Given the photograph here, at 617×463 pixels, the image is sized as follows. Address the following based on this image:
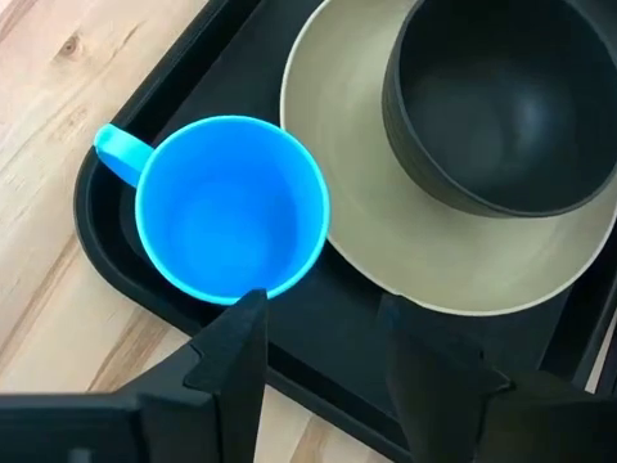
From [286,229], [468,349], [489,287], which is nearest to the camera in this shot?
[468,349]

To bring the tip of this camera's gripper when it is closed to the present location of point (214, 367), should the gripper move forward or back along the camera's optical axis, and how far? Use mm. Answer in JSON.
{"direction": "back", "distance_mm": 45}

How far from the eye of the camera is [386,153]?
1.038 ft

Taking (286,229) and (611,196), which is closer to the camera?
(286,229)

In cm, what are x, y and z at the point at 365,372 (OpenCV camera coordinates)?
(3.9, 9.7, 28.6)

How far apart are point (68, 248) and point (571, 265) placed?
343 mm

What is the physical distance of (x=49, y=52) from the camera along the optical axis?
281mm

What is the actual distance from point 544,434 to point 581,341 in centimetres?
32.4

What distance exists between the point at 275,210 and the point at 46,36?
0.205 metres

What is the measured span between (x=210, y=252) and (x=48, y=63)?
0.176 metres

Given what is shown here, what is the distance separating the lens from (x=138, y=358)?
0.258 m

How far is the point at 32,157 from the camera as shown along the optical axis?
267 mm

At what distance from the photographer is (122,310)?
262mm

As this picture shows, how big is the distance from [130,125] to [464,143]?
24.6cm

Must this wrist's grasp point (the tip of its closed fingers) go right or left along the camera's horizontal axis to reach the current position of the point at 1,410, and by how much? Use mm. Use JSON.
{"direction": "left", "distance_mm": 30}

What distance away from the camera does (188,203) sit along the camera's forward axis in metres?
0.261

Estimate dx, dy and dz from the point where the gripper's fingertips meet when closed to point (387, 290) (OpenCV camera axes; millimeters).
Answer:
(52, 21, 189)

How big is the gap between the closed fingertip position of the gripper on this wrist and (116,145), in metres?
0.146

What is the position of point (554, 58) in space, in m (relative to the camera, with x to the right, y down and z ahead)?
(0.166, -0.117, 0.290)

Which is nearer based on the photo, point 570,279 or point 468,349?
point 468,349

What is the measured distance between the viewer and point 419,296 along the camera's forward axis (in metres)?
0.287

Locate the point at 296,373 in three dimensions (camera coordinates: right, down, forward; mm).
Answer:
(-8, 90, 263)

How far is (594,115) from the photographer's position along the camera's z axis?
276 mm

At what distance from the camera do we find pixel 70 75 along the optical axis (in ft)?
0.924

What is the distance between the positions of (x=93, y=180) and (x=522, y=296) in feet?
0.971

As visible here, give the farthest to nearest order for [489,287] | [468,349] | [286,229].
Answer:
[489,287], [286,229], [468,349]

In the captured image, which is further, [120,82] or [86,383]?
[120,82]
